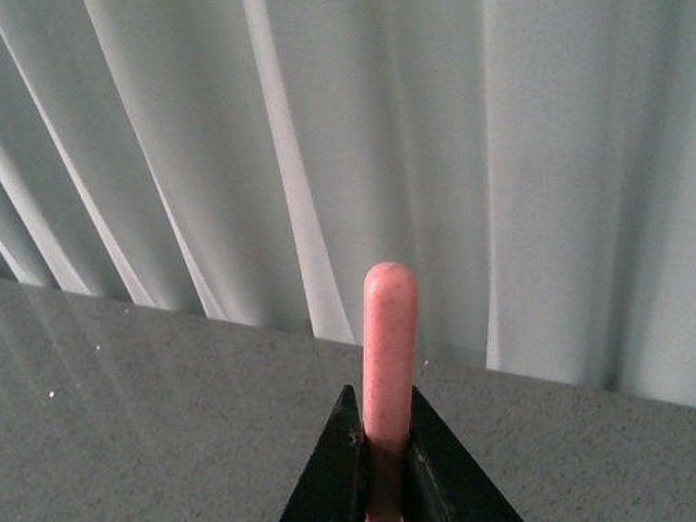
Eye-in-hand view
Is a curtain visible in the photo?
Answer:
Yes, it is.
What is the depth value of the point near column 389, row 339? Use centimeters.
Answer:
Around 8.0 centimeters
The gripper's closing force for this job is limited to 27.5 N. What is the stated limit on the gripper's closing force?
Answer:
27.5 N
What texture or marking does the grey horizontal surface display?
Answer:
A fine speckled pattern
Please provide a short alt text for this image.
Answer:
Pink rounded rod between dark gripper jaws
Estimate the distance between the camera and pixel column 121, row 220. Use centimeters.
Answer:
Around 63.6 centimeters
